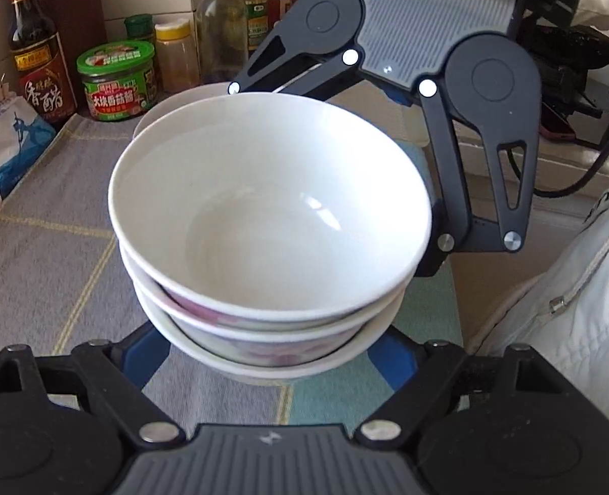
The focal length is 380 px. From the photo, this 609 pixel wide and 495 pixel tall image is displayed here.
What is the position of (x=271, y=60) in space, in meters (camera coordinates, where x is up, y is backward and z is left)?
(0.090, -0.165, 0.014)

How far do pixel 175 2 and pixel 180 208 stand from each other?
44.4 centimetres

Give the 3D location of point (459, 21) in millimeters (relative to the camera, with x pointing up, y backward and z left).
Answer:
(83, -113, -60)

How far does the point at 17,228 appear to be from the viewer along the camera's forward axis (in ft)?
0.898

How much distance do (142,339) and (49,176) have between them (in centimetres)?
32.5

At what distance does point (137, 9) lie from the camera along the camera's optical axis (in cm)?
42.0

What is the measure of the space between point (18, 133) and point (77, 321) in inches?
9.87

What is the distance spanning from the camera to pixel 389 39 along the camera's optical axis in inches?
5.09

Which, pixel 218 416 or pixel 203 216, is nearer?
pixel 203 216

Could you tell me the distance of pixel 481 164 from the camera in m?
0.425

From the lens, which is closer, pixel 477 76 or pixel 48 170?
pixel 477 76

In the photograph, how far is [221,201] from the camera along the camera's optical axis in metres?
0.149

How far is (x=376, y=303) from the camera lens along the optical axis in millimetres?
96

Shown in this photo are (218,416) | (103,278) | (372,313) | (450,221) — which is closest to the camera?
(372,313)

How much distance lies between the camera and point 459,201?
124 mm

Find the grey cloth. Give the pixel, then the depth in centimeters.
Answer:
(20,256), 25.2 centimeters

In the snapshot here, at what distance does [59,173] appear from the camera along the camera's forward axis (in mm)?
330

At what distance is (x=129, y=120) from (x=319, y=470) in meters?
0.453
